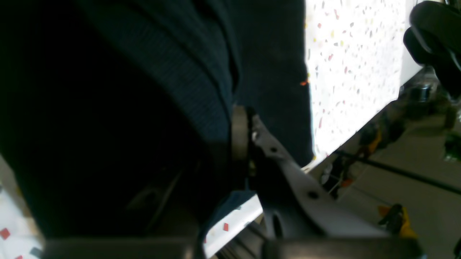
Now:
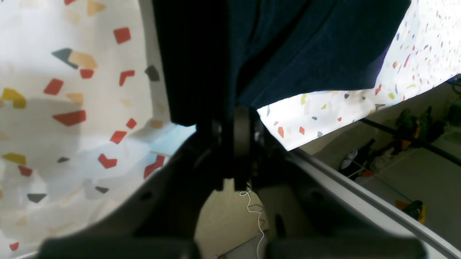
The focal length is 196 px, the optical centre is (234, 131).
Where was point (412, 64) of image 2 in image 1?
[328, 122]
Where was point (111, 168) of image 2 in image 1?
out of view
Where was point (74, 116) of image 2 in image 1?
out of view
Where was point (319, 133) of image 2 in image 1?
[245, 224]
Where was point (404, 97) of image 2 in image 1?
[327, 153]
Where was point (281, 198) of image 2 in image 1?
on the gripper
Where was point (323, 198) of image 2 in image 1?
on the gripper
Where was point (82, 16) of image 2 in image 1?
out of view
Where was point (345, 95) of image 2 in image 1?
hidden
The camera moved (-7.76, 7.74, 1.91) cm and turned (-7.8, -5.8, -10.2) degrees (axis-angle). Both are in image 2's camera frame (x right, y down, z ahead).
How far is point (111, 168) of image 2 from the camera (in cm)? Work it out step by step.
Same point in image 1: out of view, so can't triangulate
Estimated depth ≈ 13.5 cm
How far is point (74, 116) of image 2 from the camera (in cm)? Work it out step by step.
Same point in image 1: out of view, so can't triangulate
Estimated depth ≈ 11.4 cm
